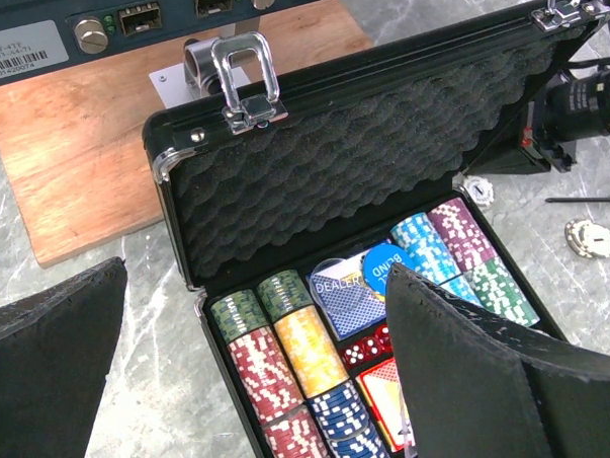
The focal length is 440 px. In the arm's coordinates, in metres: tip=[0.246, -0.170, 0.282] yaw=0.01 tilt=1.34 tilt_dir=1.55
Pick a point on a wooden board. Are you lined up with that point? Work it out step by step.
Wooden board: at (88, 154)
Going straight down, the gripper lands at: (227, 362)
Offset right in the image ≈ -0.152 m
Offset up in the image ≈ 0.200 m
Image right, in the arm's axes = (cos(yaw), sin(yaw)) = (cos(0.01), sin(0.01)) = (1.000, 0.010)
Image up, in the arm's axes = (-sin(yaw), cos(yaw)) = (-0.010, 1.000)
Move = offset right · image right + offset up · image up = -0.152 · (1.000, 0.010) + 0.200 · (-0.010, 1.000) = (-0.154, 0.198) m
New position = tip + move = (0.246, -0.170) + (-0.154, 0.198) = (0.092, 0.028) m
Length of the move = √((-0.154)² + 0.198²) = 0.251 m
Lined up (within 0.02 m)? 0.251 ≥ 0.02, so no
